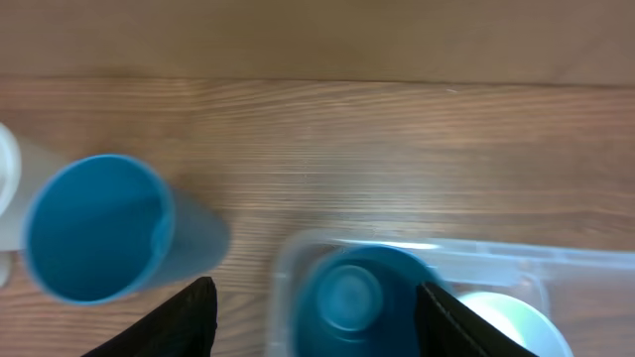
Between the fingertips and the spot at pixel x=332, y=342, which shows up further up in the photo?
the fingertips
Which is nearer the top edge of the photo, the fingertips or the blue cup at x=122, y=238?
the blue cup at x=122, y=238
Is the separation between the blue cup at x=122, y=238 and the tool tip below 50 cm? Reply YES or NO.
YES
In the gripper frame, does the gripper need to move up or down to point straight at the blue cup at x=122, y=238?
down
